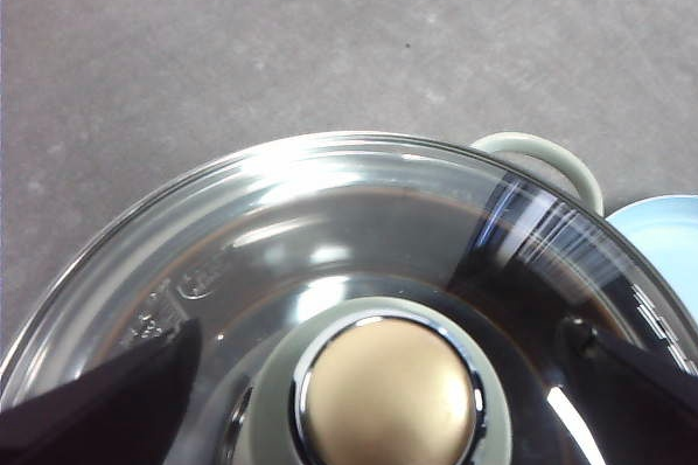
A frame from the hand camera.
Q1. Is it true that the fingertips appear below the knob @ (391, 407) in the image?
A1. No.

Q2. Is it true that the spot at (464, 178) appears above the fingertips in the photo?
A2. Yes.

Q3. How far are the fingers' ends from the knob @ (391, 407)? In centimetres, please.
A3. Something like 1.8 centimeters.

